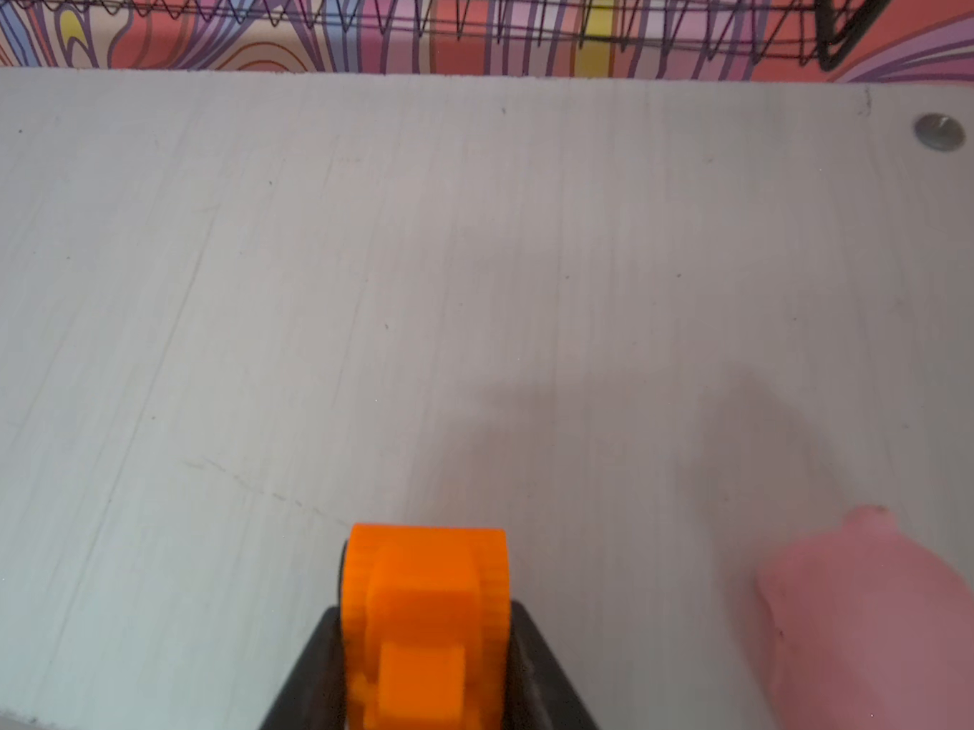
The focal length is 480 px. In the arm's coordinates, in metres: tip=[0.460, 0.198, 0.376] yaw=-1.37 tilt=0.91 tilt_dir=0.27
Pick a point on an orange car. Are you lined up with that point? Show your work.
Orange car: at (426, 567)
Going straight down, the gripper lands at: (422, 630)
Error right in the image ≈ 0.003 m
Error up in the image ≈ 0.009 m
Image right, in the arm's axes = (cos(yaw), sin(yaw)) = (cos(-1.37), sin(-1.37)) = (0.199, -0.980)
Image up, in the arm's axes = (-sin(yaw), cos(yaw)) = (0.980, 0.199)
Move = error right × image right + error up × image up = 0.003 × (0.199, -0.980) + 0.009 × (0.980, 0.199) = (0.009, -0.001) m
Target = tip + move = (0.460, 0.198) + (0.009, -0.001) = (0.469, 0.197) m
Length of the move = √(0.009² + (-0.001)²) = 0.009 m
Lined up (within 0.02 m)? 0.009 < 0.02, so yes
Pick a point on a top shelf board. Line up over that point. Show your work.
Top shelf board: at (202, 263)
Going straight down, the gripper lands at: (422, 630)
Error right in the image ≈ -0.075 m
Error up in the image ≈ 0.098 m
Image right, in the arm's axes = (cos(yaw), sin(yaw)) = (cos(-1.37), sin(-1.37)) = (0.199, -0.980)
Image up, in the arm's axes = (-sin(yaw), cos(yaw)) = (0.980, 0.199)
Move = error right × image right + error up × image up = -0.075 × (0.199, -0.980) + 0.098 × (0.980, 0.199) = (0.081, 0.093) m
Target = tip + move = (0.460, 0.198) + (0.081, 0.093) = (0.541, 0.291) m
Length of the move = √(0.081² + 0.093²) = 0.123 m
Lined up to begin with (within 0.02 m)? 0.123 ≥ 0.02, so no
